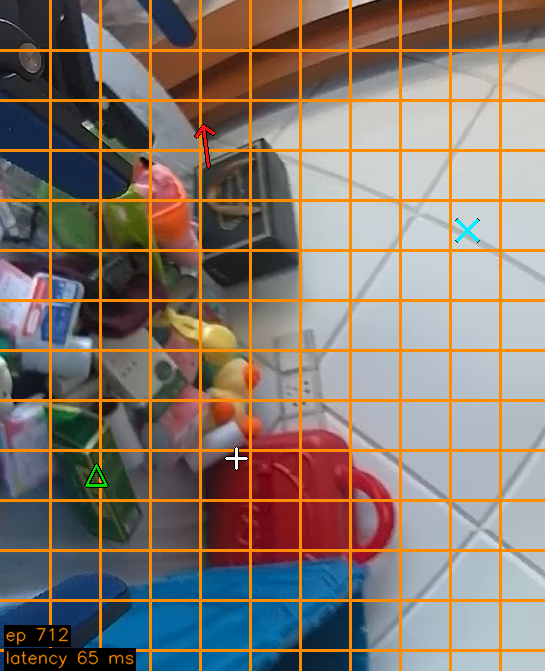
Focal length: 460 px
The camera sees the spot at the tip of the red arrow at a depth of one hundred ten centimetres.
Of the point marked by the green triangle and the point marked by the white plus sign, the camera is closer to the point marked by the green triangle.
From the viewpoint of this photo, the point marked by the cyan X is seventy-nine centimetres away.
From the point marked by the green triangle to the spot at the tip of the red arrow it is ninety-six centimetres.
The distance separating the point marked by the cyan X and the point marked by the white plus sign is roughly fifty-nine centimetres.
